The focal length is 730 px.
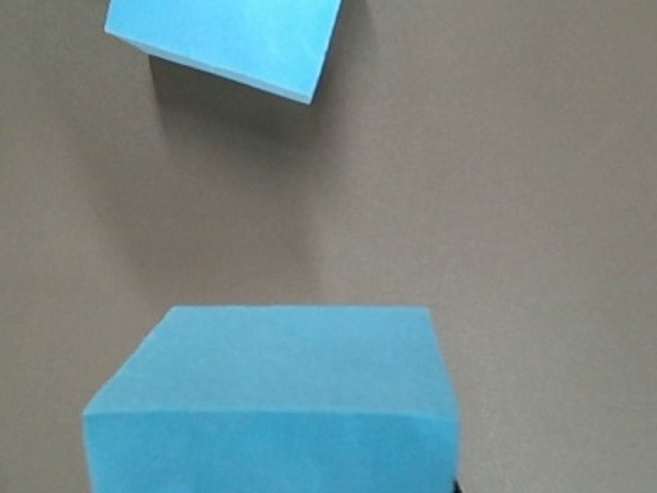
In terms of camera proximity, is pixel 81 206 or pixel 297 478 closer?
pixel 297 478

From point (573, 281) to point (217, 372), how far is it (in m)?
0.187

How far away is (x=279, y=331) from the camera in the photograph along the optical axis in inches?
5.98

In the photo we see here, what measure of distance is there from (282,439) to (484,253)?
17.5 centimetres

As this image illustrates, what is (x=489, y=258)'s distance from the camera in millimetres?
273

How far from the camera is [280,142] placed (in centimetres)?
26.3

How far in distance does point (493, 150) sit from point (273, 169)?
0.082 m

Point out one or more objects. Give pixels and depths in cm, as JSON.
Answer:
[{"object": "light blue block", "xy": [267, 484], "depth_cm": 11.5}]

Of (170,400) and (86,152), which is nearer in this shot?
(170,400)

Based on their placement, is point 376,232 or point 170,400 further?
point 376,232

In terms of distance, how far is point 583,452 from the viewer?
287 mm

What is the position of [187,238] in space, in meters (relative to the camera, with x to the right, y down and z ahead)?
(-0.052, -0.003, 0.267)

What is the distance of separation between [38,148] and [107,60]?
0.040 metres

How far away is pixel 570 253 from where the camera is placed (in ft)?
0.900

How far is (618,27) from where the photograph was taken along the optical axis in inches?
10.30

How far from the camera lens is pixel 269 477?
0.377ft

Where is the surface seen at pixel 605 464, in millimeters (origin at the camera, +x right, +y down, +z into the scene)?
(111, 87, 288)

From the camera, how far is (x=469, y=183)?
0.881ft
